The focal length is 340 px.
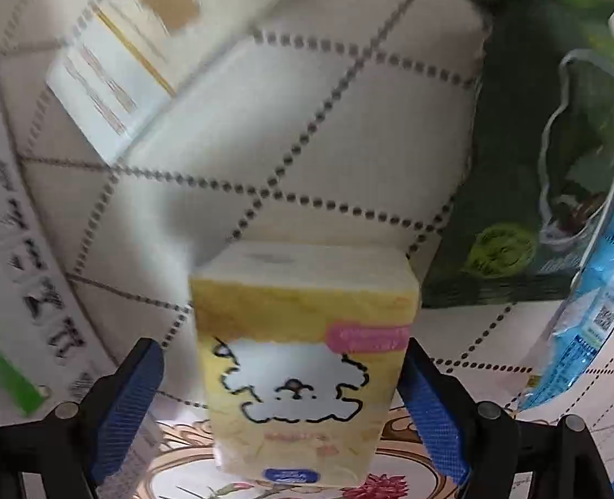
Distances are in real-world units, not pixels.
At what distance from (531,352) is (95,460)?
157 mm

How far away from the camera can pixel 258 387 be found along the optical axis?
9.5 centimetres

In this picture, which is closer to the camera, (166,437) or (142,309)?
(142,309)

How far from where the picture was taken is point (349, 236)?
0.104m

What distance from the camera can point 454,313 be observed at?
0.111 meters

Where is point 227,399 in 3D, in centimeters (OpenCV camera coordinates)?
(-2.5, 4.8, 9.8)

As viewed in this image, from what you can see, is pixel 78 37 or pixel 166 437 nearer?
pixel 78 37

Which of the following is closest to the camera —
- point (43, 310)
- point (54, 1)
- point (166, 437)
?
point (54, 1)

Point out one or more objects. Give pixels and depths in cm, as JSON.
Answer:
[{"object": "yellow tissue pack", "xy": [299, 368], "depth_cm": 9.2}]

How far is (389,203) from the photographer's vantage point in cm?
9.9

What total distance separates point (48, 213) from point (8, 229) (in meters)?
0.028

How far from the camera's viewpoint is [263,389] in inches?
3.76

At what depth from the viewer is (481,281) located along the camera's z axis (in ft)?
0.350

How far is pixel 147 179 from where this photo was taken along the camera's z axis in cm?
10.0

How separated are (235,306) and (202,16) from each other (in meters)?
0.088

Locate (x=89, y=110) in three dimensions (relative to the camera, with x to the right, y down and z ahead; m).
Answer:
(-0.074, -0.049, 0.090)

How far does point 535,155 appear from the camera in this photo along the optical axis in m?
0.090

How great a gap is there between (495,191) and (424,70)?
44mm
